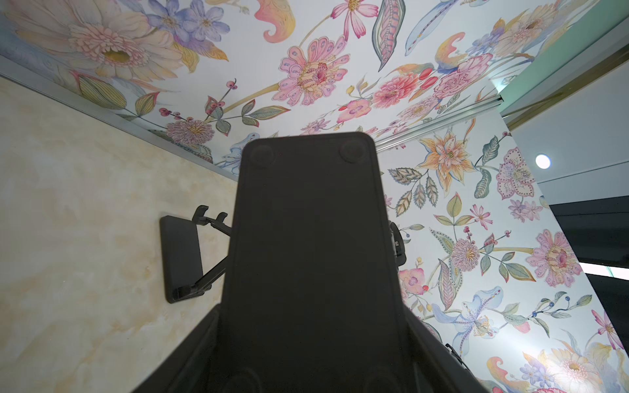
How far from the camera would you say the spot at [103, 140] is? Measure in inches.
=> The spot at [103, 140] sits about 10.7 in away.
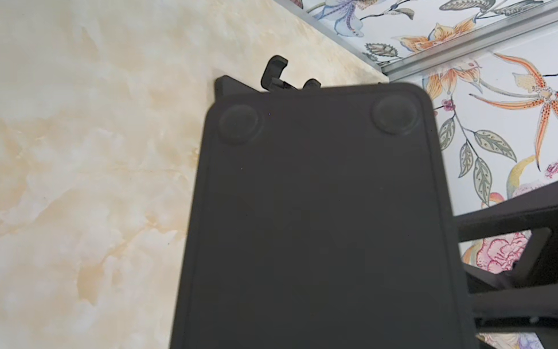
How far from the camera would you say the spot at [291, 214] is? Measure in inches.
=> The spot at [291, 214] sits about 3.5 in away.
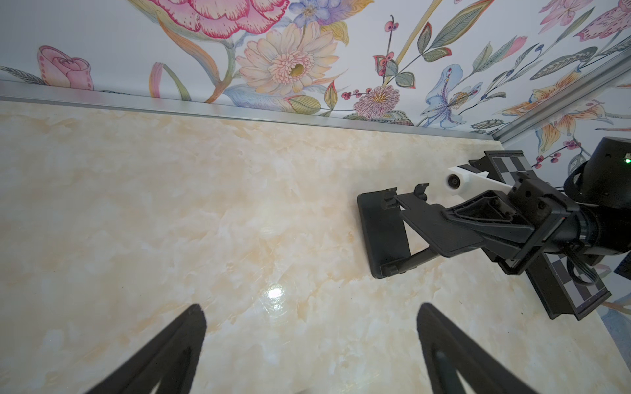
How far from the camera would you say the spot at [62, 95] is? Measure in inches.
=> The spot at [62, 95] sits about 10.6 in away.
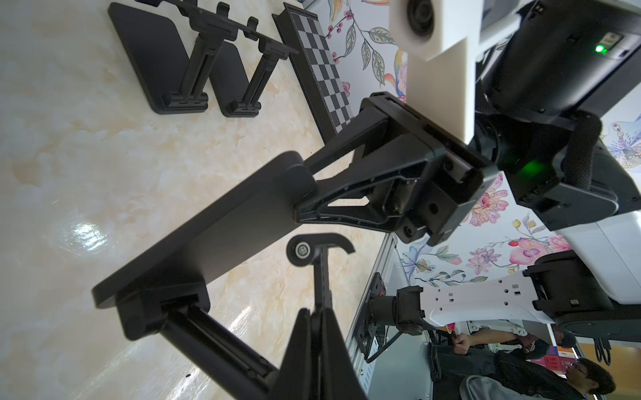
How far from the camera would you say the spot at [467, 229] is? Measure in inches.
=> The spot at [467, 229] sits about 27.9 in away.
